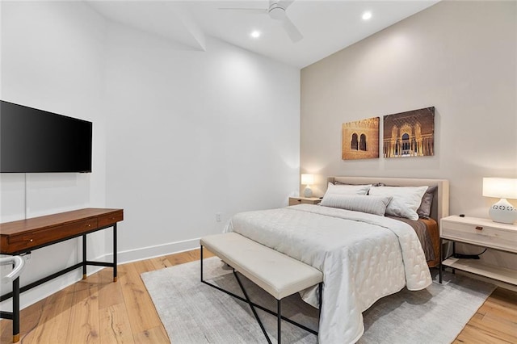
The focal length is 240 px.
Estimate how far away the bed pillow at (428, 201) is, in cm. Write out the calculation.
Opposite edges: (430, 185), (423, 218)
Real span ≈ 39.2 cm
Span in pixels = √((430 - 423)² + (218 - 185)²) = 34 px
Depth = focal length · real span / span in pixels = 240 · 39.2 / 34 = 276.7 cm
